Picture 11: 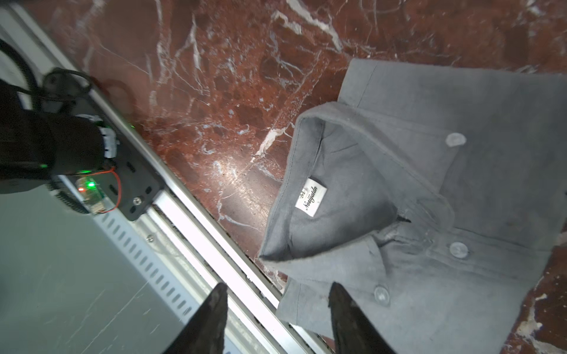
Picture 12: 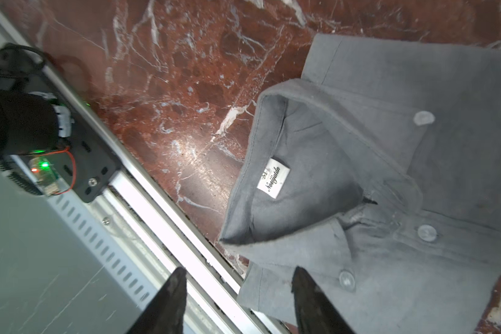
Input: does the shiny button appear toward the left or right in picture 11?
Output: right
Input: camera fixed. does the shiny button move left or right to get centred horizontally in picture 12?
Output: left
